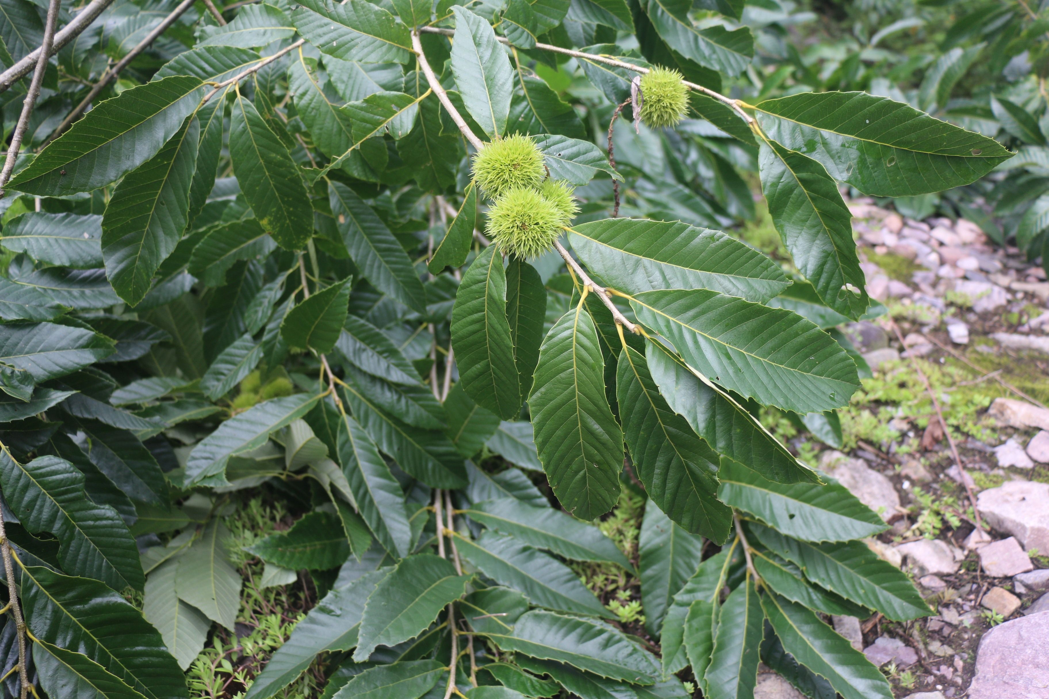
How far apart, point to point, are the gray rock at pixel (x=862, y=482) and the thin bare branch at pixel (x=615, y=64)? Reply in plain English.
Just about 0.472 m.

Tell me the distance from the camera to pixel (x=708, y=252). Reply in plain English.
Close to 0.415 m.

Which one is less deep in the scene, the gray rock at pixel (x=862, y=482) or the serrated green leaf at pixel (x=879, y=142)? Reply in plain English.
The serrated green leaf is the nearer one.

How much larger is the depth of pixel (x=1025, y=516) than that of the thin bare branch at pixel (x=615, y=64)? Reply in plain English.
0.155 m farther.

